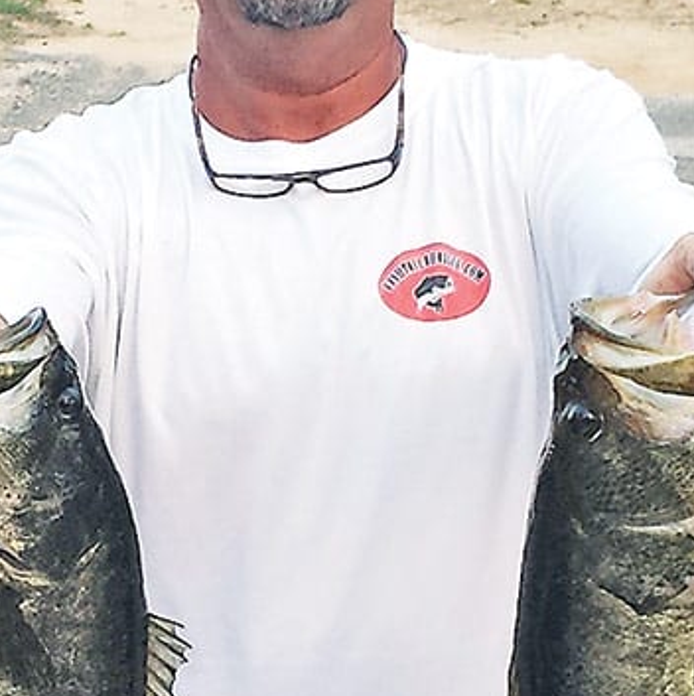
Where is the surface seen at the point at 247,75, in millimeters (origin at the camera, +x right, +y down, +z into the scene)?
(-115, -314, 2703)

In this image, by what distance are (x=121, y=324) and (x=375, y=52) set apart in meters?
0.44

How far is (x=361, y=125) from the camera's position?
2.70 meters

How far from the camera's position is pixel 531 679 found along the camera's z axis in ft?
7.29

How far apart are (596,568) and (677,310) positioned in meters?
0.25

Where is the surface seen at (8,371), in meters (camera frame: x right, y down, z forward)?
(-0.31, 0.02, 2.11)

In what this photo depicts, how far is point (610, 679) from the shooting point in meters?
2.18

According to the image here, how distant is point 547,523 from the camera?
216 centimetres

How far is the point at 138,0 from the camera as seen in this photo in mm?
14000

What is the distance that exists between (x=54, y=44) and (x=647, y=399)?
1097cm

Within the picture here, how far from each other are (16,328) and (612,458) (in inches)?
22.0

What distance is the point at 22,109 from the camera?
11.3 meters

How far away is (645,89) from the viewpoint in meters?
11.7

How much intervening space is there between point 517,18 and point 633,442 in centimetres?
1147

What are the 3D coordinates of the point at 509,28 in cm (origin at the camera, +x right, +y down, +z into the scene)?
(91, -178, 1311)

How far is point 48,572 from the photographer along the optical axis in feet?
7.04

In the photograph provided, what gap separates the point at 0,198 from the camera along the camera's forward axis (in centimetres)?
268
